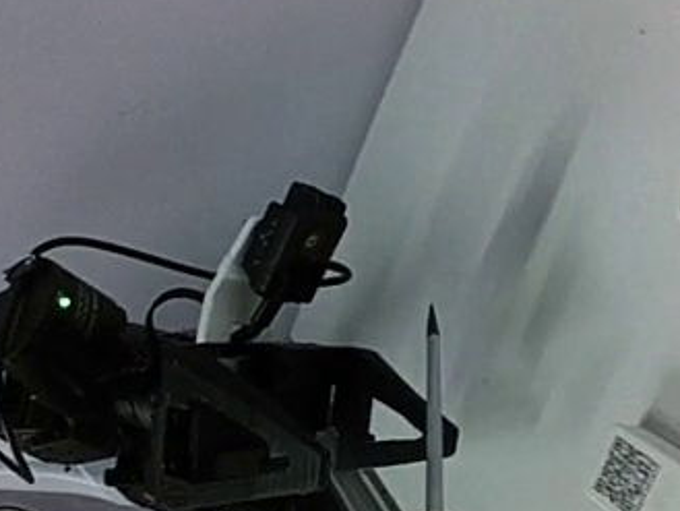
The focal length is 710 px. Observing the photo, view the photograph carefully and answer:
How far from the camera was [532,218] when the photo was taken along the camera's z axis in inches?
16.10

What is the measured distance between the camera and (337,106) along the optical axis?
69.6 centimetres

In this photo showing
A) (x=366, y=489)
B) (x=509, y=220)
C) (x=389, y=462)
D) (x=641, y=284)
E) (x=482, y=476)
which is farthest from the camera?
(x=366, y=489)

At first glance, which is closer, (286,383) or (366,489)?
(286,383)

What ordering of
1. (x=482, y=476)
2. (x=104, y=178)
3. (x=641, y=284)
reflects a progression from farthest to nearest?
(x=104, y=178) → (x=482, y=476) → (x=641, y=284)

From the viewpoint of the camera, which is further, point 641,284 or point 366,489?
point 366,489

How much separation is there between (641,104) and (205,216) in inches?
17.66

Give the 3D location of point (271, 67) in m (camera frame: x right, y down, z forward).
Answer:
(-0.067, -0.180, 0.665)

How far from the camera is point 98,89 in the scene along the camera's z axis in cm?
62.3

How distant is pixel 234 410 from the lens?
27.1 cm

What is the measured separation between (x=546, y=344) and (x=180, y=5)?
460 mm

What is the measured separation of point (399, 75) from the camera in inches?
26.12

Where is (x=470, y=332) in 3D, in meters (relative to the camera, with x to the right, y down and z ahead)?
(0.081, 0.048, 0.436)

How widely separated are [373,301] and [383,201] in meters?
0.090

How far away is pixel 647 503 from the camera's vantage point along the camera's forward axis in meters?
0.246

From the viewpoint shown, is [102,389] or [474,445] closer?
[102,389]

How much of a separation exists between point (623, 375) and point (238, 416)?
0.571 ft

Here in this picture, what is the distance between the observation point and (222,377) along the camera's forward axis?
10.99 inches

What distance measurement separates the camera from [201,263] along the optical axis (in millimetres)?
698

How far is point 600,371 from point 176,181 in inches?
18.31

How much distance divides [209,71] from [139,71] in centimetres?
6.6

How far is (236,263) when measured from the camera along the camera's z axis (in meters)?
0.338

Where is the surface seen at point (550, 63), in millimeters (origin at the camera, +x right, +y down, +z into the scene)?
(134, -126, 436)
